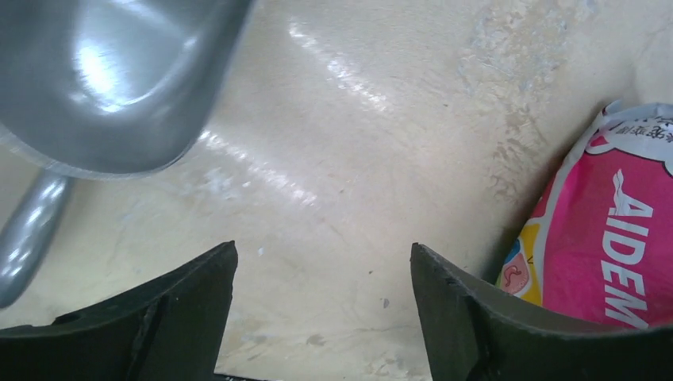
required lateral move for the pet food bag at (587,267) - right
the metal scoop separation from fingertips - 13 centimetres
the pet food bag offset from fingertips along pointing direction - 4 centimetres
